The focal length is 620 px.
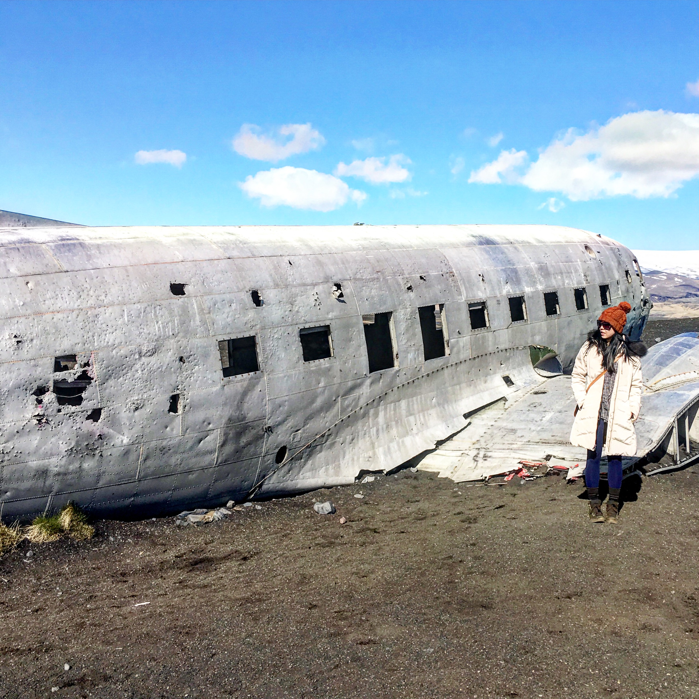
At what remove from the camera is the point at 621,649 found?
265 inches

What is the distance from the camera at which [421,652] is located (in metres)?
6.98

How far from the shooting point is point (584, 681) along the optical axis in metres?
6.26

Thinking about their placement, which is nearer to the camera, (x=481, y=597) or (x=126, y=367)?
(x=481, y=597)

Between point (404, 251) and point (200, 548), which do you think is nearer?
point (200, 548)

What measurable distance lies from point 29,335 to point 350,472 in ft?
21.7

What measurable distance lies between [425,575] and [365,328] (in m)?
7.47

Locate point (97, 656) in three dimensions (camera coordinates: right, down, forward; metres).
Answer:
(-2.96, 3.61, 7.27)

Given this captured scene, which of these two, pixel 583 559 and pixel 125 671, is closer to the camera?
pixel 125 671

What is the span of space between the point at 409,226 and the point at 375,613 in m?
11.9

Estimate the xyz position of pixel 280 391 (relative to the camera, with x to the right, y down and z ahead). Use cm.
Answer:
(-131, 79, 1180)

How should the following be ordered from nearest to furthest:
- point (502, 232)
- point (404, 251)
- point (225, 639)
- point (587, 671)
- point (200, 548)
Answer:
point (587, 671)
point (225, 639)
point (200, 548)
point (404, 251)
point (502, 232)

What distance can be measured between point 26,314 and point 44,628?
468cm

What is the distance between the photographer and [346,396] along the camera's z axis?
12773 mm

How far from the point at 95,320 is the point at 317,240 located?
5519mm

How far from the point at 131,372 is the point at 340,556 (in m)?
4.57

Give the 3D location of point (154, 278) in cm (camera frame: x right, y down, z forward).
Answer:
(-347, -127, 1102)

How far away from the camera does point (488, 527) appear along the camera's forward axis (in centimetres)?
1033

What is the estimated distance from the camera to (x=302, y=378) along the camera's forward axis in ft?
39.7

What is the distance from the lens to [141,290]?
35.3ft

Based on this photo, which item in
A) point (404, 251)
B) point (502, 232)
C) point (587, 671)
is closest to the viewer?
point (587, 671)

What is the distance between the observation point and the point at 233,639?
7551 mm

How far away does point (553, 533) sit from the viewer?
9773 mm
